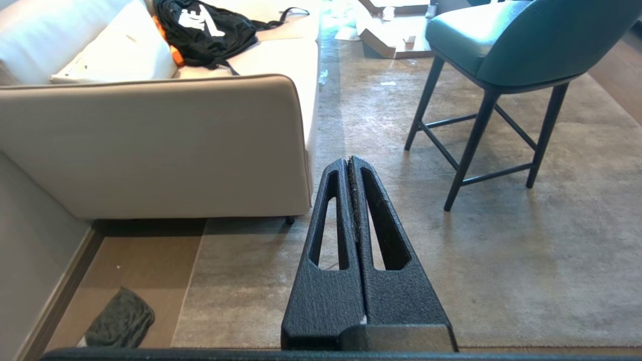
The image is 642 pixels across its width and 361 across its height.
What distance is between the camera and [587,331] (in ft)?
3.23

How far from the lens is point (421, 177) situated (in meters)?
1.39

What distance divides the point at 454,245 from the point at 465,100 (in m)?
0.91

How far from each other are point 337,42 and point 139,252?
1.73 metres

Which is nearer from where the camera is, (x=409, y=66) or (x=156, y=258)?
(x=156, y=258)

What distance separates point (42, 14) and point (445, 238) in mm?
1428

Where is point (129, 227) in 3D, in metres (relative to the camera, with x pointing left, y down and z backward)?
(0.785, 0.178, -1.301)

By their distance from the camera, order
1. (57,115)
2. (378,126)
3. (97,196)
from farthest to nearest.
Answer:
1. (378,126)
2. (97,196)
3. (57,115)

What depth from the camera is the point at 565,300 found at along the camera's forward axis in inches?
40.95

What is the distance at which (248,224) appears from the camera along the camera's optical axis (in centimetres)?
127.1

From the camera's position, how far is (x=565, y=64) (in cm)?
85.9

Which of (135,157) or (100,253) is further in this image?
(100,253)

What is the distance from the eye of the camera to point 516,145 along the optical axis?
1478 millimetres

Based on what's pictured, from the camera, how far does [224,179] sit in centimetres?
97.5

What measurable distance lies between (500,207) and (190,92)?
117.9cm

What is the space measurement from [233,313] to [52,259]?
630 millimetres

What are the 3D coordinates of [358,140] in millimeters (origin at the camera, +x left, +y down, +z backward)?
(-171, -206, -1552)

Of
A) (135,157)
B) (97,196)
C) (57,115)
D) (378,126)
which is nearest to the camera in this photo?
(57,115)

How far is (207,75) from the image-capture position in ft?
4.00

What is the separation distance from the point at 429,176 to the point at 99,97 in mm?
1184

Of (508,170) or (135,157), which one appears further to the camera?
(508,170)

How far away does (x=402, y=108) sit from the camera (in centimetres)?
169.0

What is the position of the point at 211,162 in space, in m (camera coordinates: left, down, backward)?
(0.317, -0.060, -0.918)
